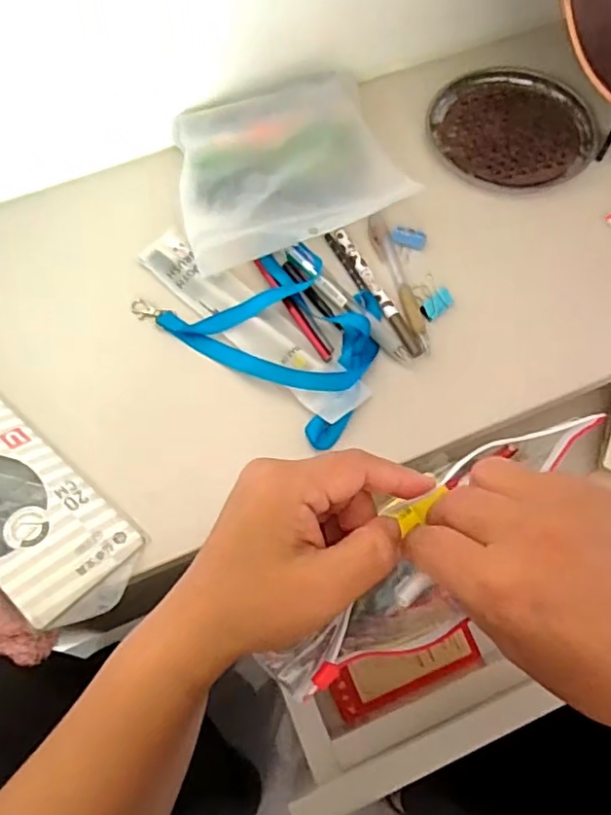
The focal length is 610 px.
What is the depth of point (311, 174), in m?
0.468
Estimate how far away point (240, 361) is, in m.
0.446
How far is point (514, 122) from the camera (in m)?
0.528
